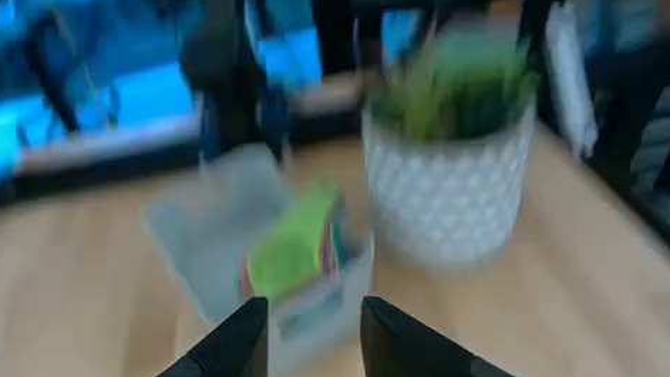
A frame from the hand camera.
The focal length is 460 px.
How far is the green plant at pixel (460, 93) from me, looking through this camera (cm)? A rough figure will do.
Around 33 cm.
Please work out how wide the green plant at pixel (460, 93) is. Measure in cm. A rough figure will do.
About 8 cm across.
